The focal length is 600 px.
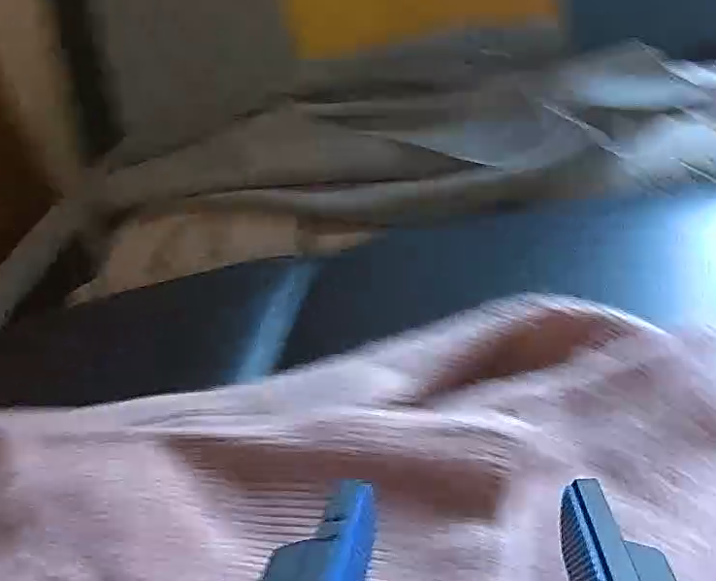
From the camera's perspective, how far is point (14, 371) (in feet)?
1.526

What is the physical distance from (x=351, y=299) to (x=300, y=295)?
4.1 cm

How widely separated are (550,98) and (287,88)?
0.386 metres

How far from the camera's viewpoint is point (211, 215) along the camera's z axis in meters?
0.746

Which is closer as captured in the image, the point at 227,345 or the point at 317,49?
the point at 227,345

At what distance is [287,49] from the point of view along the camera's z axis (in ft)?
2.749

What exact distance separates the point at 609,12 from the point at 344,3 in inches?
14.42

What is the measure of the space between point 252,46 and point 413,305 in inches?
26.41

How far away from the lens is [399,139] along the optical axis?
676 mm

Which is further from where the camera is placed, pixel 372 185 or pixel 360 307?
pixel 372 185

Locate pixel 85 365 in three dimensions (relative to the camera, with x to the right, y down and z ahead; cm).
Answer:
(-21.1, 5.4, 42.3)

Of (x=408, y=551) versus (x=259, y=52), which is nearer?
(x=408, y=551)

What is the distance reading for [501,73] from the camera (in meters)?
0.718

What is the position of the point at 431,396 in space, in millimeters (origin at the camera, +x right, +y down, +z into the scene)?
(32, 47, 262)

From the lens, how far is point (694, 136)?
55.4cm

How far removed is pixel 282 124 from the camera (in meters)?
0.770

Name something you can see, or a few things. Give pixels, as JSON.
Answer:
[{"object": "pink knit sweater", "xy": [291, 510]}]

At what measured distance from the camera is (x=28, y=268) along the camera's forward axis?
793 mm
